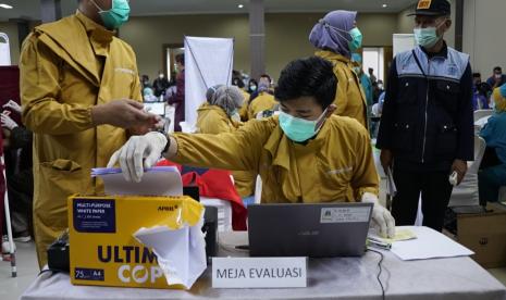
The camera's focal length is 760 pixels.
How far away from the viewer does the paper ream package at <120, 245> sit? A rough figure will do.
Around 205 cm

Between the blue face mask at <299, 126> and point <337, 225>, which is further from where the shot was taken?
The blue face mask at <299, 126>

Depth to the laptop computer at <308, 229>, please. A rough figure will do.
Around 212 cm

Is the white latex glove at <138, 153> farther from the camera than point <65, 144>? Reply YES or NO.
NO

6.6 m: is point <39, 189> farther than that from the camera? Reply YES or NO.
NO

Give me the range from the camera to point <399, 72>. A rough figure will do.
Around 343 cm

